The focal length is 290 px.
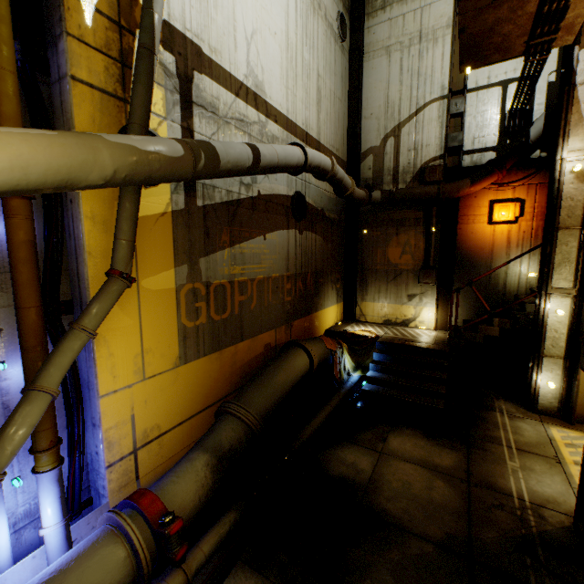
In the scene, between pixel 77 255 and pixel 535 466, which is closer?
pixel 77 255

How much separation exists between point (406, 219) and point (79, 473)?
11000 millimetres

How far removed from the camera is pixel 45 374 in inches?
123

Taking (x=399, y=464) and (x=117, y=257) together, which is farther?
(x=399, y=464)

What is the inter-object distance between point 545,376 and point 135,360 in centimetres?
896

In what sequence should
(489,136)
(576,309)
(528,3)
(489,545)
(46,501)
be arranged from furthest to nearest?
(489,136) > (576,309) > (528,3) > (489,545) > (46,501)

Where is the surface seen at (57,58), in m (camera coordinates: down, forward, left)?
(-2.81, 3.52, 2.82)

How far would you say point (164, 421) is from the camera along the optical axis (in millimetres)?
4922

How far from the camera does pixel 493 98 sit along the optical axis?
900 cm

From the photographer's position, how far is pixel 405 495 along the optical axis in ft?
15.6

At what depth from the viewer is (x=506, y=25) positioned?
5488 millimetres

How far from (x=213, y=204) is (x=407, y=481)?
19.9 feet

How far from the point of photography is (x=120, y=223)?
3730mm

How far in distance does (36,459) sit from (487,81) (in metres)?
13.6

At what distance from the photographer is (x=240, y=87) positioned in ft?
19.6

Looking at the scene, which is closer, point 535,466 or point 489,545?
point 489,545

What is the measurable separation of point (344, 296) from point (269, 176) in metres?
6.33

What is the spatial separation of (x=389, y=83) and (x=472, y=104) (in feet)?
9.62

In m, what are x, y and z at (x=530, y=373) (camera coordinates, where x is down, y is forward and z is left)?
(2.03, 7.27, -5.94)

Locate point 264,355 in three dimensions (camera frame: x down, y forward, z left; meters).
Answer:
(1.59, 7.34, 0.70)

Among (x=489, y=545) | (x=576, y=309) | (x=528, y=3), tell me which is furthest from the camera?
(x=576, y=309)

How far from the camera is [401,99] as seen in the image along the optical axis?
10281 millimetres

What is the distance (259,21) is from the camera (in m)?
6.34
